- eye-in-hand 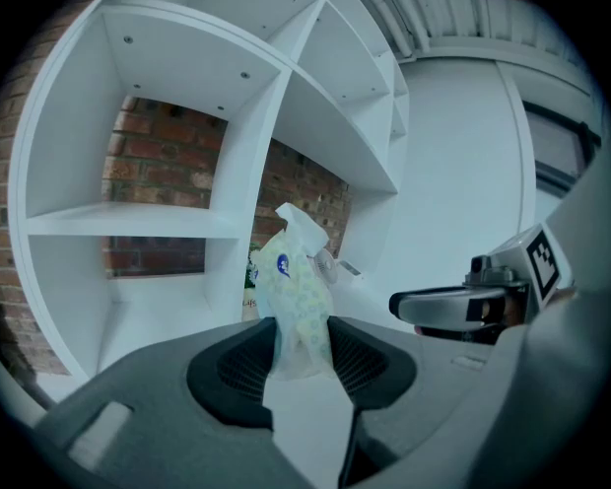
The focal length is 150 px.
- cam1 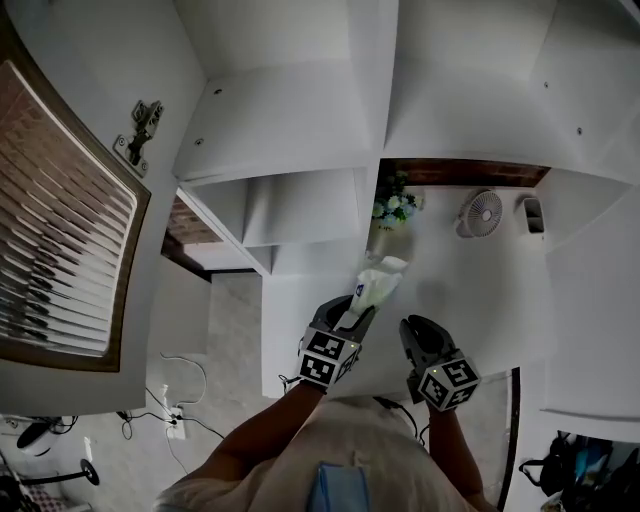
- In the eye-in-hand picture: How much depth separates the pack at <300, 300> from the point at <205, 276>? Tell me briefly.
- The point at <205, 276> is 259 millimeters farther back.
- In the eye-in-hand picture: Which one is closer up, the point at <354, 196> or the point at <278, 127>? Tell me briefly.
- The point at <278, 127> is closest.
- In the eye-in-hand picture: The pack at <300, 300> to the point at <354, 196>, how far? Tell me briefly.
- About 830 millimeters, straight-line.
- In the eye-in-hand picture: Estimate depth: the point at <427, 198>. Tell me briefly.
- The depth is 545 millimeters.
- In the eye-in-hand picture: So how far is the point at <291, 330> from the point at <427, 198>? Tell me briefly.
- My estimate is 765 millimeters.
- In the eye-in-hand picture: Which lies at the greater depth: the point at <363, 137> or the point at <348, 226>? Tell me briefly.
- It would be the point at <348, 226>.
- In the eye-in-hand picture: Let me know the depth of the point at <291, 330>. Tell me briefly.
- Approximately 85 millimeters.
